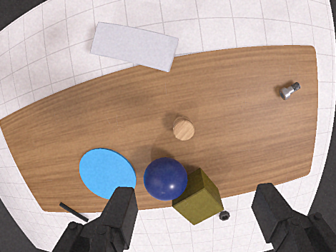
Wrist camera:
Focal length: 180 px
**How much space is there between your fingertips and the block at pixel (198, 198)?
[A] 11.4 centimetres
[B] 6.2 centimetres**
[A] 11.4 centimetres

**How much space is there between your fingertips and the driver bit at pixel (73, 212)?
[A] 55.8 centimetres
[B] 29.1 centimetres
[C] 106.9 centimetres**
[B] 29.1 centimetres

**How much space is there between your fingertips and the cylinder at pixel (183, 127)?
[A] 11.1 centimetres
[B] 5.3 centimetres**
[A] 11.1 centimetres

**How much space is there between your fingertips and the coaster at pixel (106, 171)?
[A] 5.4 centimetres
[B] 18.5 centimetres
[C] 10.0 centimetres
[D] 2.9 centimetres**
[B] 18.5 centimetres

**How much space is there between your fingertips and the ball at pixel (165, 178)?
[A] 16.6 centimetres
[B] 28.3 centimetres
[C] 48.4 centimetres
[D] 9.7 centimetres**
[D] 9.7 centimetres

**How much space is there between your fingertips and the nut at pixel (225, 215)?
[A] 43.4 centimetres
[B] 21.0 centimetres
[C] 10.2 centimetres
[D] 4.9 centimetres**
[B] 21.0 centimetres

